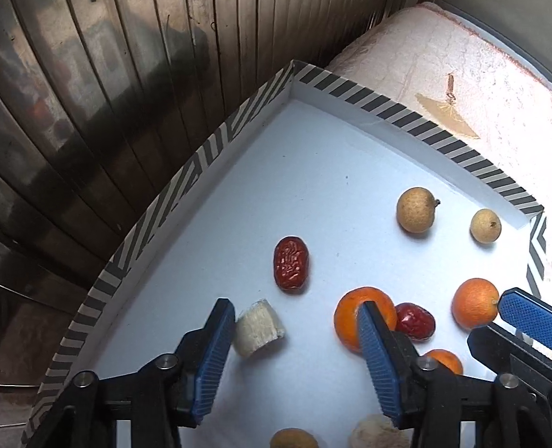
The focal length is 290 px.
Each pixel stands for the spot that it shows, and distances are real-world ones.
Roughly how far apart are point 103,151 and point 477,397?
196 mm

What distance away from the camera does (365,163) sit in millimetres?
194

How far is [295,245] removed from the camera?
0.151 m

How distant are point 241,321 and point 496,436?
11.4cm

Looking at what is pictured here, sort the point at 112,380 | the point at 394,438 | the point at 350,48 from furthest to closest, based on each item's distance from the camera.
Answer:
1. the point at 350,48
2. the point at 394,438
3. the point at 112,380

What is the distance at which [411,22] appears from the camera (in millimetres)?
327

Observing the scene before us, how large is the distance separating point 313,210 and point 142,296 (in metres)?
0.114

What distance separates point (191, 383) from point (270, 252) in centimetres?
10.0

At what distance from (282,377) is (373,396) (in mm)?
52

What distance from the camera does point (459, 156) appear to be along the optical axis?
17.2cm

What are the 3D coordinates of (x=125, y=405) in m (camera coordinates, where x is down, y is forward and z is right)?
(0.050, 0.062, -0.043)

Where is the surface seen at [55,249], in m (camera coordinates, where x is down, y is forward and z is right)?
(0.013, 0.134, -0.130)

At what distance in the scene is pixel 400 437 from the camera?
0.346 ft

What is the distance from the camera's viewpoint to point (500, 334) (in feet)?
0.262

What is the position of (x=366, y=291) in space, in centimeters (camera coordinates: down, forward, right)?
(3.3, 13.4, 4.4)

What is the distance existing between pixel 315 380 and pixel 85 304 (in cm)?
12.2

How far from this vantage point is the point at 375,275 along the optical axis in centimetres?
16.1

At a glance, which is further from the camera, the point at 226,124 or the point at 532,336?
the point at 226,124

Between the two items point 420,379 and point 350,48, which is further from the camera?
point 350,48

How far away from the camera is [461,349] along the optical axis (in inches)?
5.60

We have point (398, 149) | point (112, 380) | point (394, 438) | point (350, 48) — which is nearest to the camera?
point (112, 380)

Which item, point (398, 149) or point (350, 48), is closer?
point (398, 149)

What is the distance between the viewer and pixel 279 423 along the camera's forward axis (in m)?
0.126
